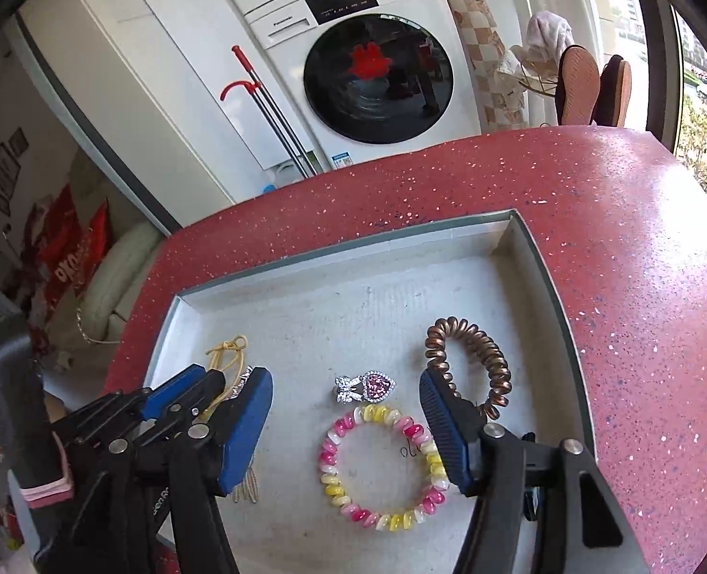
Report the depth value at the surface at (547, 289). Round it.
5 in
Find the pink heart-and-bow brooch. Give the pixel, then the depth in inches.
(367, 387), 6 in
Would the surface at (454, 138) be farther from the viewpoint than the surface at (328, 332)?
yes
